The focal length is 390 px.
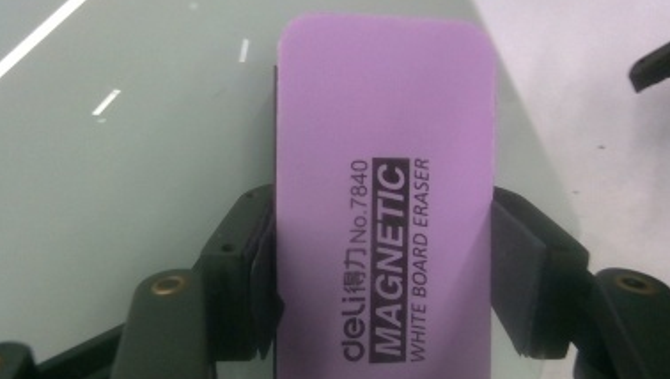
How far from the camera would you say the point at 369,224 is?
0.285ft

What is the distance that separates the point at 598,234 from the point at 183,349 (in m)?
0.290

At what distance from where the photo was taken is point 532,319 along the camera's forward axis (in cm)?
7.3

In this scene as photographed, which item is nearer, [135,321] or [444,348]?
[135,321]

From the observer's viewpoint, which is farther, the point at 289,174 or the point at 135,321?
the point at 289,174

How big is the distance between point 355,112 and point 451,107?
0.023m

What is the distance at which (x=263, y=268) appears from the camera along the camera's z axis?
77mm

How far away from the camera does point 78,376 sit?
0.214 ft

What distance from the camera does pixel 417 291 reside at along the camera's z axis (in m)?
0.087

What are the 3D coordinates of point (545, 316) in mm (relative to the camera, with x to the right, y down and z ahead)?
(40, 24, 72)

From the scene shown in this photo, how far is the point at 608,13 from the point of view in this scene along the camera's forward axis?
0.371 meters

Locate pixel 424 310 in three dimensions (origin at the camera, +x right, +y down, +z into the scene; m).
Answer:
(0.020, 0.028, 0.087)

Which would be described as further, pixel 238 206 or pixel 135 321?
pixel 238 206

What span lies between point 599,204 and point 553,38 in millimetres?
193

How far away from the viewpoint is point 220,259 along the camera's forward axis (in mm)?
70

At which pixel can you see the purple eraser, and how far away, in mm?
(387, 197), 87 mm

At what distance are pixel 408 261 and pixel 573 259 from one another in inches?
1.28

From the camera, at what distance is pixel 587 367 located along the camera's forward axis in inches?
2.62
